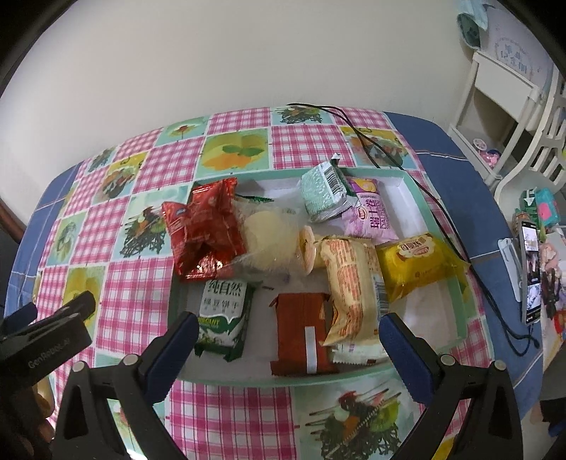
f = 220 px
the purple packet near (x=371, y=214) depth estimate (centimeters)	20.6
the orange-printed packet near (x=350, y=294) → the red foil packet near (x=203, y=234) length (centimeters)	12.2
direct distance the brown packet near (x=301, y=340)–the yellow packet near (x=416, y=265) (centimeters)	12.0
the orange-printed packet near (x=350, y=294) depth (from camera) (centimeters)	14.7
